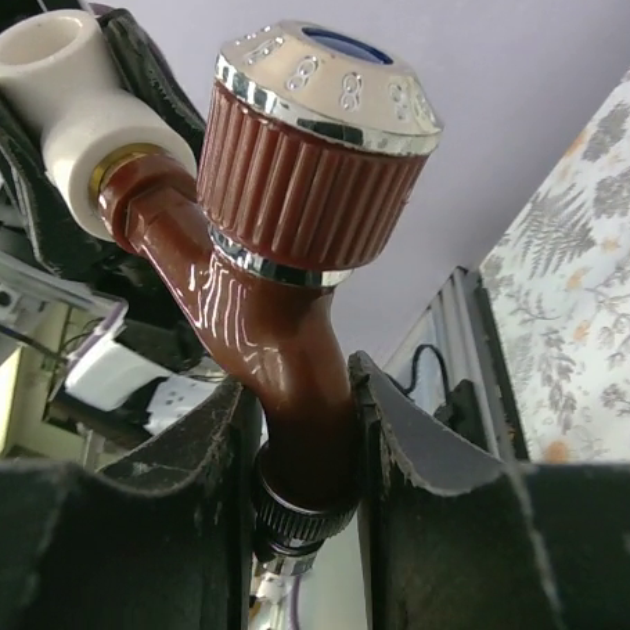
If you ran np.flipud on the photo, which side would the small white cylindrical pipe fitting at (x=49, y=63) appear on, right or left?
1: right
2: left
2
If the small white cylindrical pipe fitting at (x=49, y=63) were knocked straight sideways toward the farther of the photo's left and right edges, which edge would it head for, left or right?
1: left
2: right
2
